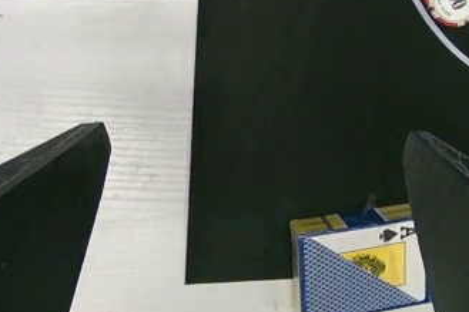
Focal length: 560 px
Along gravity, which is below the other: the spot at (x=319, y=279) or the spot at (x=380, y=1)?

The spot at (x=380, y=1).

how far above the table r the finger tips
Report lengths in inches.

About 7.5 inches.

